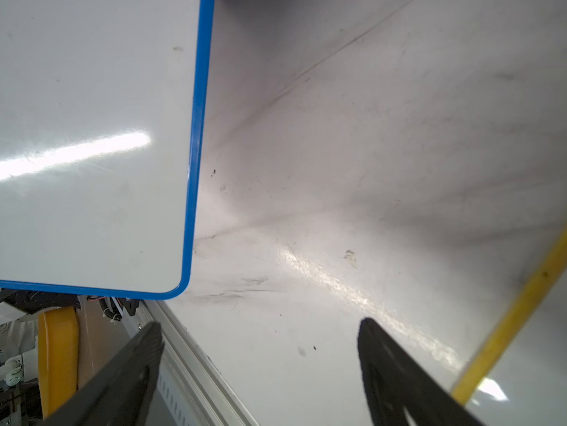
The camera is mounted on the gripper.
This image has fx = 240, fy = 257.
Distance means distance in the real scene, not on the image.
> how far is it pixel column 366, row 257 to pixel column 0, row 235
roughly 0.205 meters
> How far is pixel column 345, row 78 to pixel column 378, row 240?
roughly 0.102 meters
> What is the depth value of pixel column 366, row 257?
roughly 0.163 meters
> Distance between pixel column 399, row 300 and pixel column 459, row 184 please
roughly 0.069 meters
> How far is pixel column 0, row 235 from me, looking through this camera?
roughly 0.105 meters
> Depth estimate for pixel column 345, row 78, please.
roughly 0.164 meters
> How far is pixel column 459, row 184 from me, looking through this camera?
roughly 0.134 meters
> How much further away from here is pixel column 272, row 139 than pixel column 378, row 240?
roughly 0.044 meters
